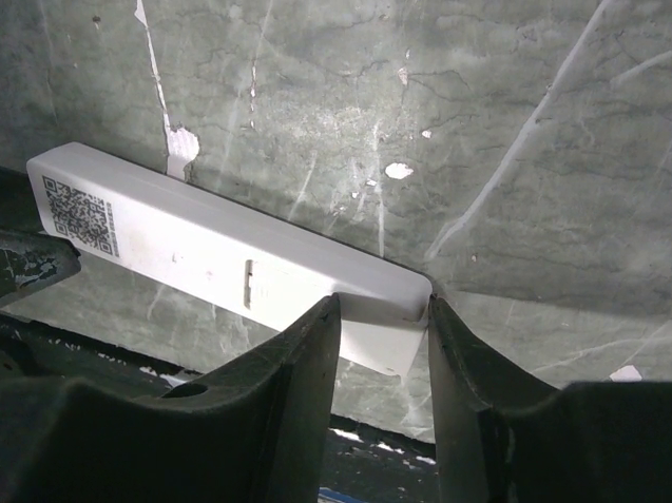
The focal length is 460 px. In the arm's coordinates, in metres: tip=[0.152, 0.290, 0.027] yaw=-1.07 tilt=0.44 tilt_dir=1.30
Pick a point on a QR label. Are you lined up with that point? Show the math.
QR label: pixel (80, 210)
Spot straight below the gripper: (386, 299)
Error right in the picture ≈ -0.112 m
Error up in the picture ≈ 0.020 m
Picture right, in the arm's axes = (cos(yaw), sin(yaw)) = (cos(-1.07), sin(-1.07)) = (0.480, -0.877)
Picture up, in the arm's axes = (-sin(yaw), cos(yaw)) = (0.877, 0.480)
Move = error right · picture right + error up · picture up = -0.112 · (0.480, -0.877) + 0.020 · (0.877, 0.480) = (-0.036, 0.108) m
New position = tip + move = (0.152, 0.290) + (-0.036, 0.108) = (0.116, 0.398) m
Length of the move = √((-0.036)² + 0.108²) = 0.114 m
Lined up (within 0.02 m)? 0.114 ≥ 0.02, so no
